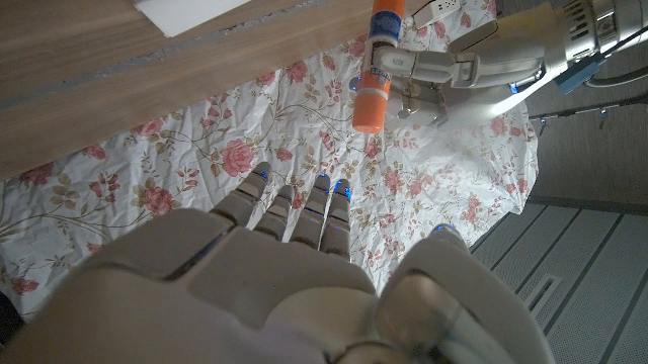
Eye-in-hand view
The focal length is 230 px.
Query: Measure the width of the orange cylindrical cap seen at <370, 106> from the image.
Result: about 2.5 centimetres
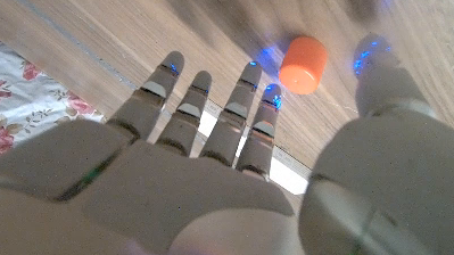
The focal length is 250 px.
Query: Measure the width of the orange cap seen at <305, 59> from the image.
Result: about 2.4 centimetres
